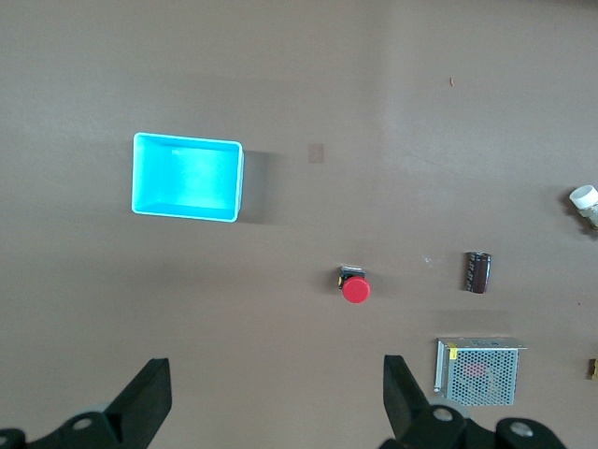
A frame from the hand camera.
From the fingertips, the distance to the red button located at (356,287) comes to 14 in.
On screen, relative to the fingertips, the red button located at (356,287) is higher.
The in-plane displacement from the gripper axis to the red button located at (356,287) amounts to 3 in right and 2 in down.
